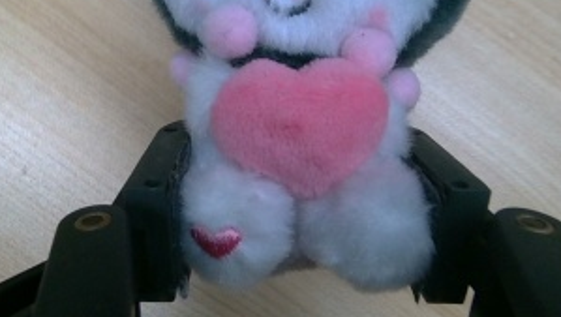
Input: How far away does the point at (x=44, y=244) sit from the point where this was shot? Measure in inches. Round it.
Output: 5
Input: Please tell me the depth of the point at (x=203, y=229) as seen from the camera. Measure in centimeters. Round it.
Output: 7
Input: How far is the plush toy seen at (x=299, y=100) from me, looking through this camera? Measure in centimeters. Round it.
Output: 7
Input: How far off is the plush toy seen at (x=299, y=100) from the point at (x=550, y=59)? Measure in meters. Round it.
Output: 0.14
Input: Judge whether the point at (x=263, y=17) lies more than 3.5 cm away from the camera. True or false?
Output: true
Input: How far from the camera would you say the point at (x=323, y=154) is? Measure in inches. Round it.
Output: 3
